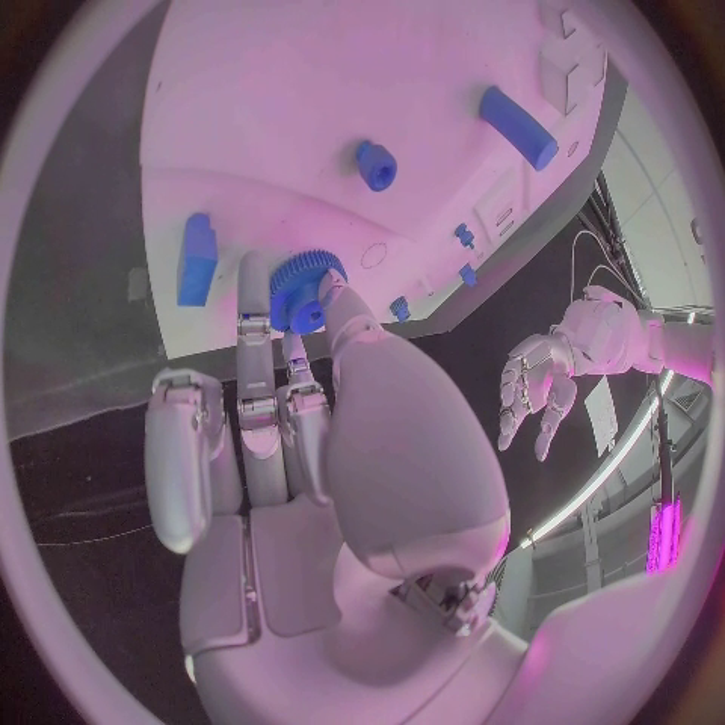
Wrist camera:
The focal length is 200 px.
Input: Estimate the distance between the camera and the spot at pixel 224,313. Answer in a sentence.
Output: From the lens, the spot at pixel 224,313 is about 4.5 in away.
Input: Given 1 in, is the spot at pixel 435,160 nearer the camera than that? True or false?
Output: false
Input: Find the depth of the spot at pixel 388,182. Answer in a sentence.
Output: From the viewpoint of this photo, the spot at pixel 388,182 is 2.6 in away.
Input: The spot at pixel 299,189 is how far from the camera? Answer in a sentence.
Output: The distance between the lens and the spot at pixel 299,189 is 2.7 in.
Input: Give me the depth of the spot at pixel 488,185. Answer in a sentence.
Output: Seen from the camera, the spot at pixel 488,185 lies at a depth of 5.2 in.
Input: Along the viewing direction, how far away is the spot at pixel 419,289? Answer in a sentence.
Output: The camera sees the spot at pixel 419,289 at a depth of 9.8 in.
Input: What's the spatial distance between the spot at pixel 224,313 and the spot at pixel 435,160? Answer in a sentence.
Output: distance from the spot at pixel 224,313 to the spot at pixel 435,160 is roughly 5.7 in
Input: For this image, determine the depth of the spot at pixel 404,302. Answer in a sentence.
Output: The spot at pixel 404,302 lies at roughly 9.3 in from the camera.
